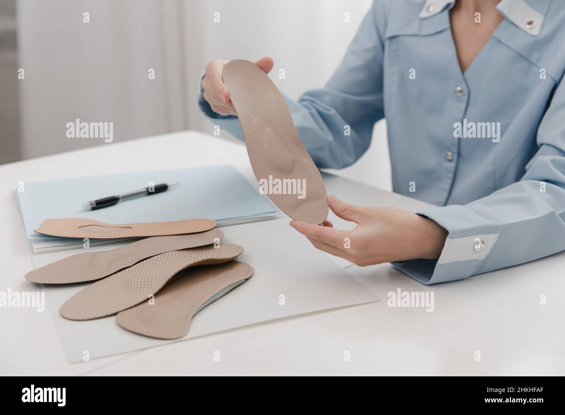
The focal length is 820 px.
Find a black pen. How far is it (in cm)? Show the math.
Pixel: (125, 196)
Edge pixels: (82, 208), (177, 183)
Size in the image = √((177 − 82)² + (208 − 183)²) = 98 px
Real size ≈ 12.8 cm
Depth = focal length × real size ÷ size in the image = 820 × 12.8 ÷ 98 = 107.1 cm
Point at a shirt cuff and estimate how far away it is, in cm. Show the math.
Pixel: (455, 247)
Edge pixels: (414, 279), (486, 217)
Size in the image = √((486 − 414)² + (279 − 217)²) = 95 px
Real size ≈ 10.0 cm
Depth = focal length × real size ÷ size in the image = 820 × 10.0 ÷ 95 = 86.3 cm
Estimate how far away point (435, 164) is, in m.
1.241
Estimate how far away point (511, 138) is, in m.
1.111
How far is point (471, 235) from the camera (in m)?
0.865
